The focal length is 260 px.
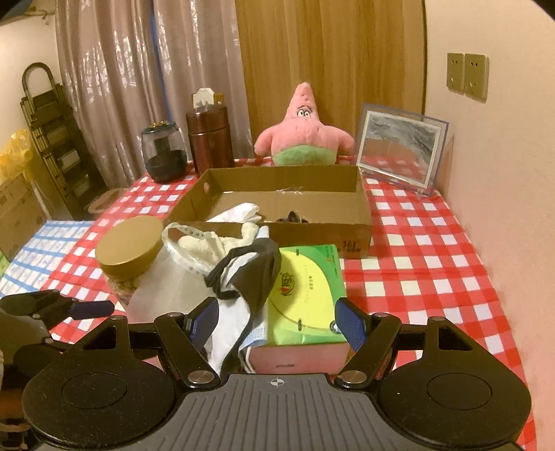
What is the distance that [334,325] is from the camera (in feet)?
0.690

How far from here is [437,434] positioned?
35mm

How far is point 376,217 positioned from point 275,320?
33.1 cm

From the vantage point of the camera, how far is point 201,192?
535mm

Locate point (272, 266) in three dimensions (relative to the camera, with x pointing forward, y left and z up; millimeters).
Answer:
(223, 4, -23)

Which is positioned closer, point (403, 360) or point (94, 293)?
point (403, 360)

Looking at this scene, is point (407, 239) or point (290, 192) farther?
point (290, 192)

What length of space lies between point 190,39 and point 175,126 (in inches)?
43.16

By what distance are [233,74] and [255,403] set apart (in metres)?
1.665

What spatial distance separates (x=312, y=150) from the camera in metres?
0.560

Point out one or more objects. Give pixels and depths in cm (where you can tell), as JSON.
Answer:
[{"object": "pink star plush", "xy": [305, 135], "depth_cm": 55.1}, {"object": "dark glass jar", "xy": [163, 156]}, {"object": "white cloth", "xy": [242, 213], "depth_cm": 47.1}, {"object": "brown canister", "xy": [209, 135], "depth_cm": 58.8}, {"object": "green tissue box", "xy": [308, 287], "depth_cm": 24.6}, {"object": "cardboard box", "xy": [361, 226], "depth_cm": 35.0}]

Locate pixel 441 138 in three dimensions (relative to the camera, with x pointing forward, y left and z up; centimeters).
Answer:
(44.0, -34.8, 21.5)

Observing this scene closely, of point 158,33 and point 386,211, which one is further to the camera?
point 158,33

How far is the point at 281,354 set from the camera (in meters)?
0.214

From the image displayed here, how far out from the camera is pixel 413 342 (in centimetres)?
8.4

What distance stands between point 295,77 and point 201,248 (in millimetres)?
561

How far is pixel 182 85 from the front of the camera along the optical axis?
1.380 metres

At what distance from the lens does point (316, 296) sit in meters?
0.237
